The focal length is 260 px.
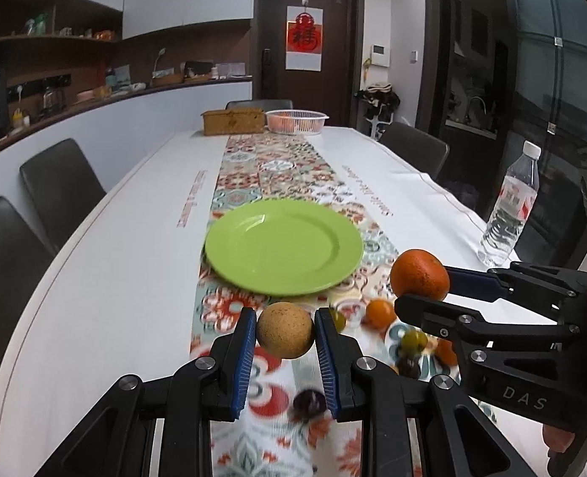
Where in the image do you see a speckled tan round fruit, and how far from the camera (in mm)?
(284, 329), 107 mm

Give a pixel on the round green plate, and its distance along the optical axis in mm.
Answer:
(284, 250), 363 mm

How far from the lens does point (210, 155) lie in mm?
748

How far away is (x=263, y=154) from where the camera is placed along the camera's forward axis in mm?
748

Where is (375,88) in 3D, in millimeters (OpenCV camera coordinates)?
(713, -1303, 1902)

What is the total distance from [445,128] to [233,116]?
5.845 feet

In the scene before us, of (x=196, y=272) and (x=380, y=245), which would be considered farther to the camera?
(x=380, y=245)

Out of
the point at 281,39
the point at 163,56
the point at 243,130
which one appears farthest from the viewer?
the point at 281,39

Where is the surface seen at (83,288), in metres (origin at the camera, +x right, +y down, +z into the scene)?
(-0.302, 0.068, 0.279)

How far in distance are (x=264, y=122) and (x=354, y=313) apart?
929 mm

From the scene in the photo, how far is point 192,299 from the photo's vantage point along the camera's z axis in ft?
0.935

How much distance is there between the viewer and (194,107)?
1.693 m

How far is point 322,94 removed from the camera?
221.7 cm

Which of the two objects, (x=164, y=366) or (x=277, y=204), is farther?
(x=277, y=204)

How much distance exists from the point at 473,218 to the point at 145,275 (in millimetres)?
648

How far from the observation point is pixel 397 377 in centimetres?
6.6

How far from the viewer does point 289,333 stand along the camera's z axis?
107 mm

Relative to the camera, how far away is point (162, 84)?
5.279 feet

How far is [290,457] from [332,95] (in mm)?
2632
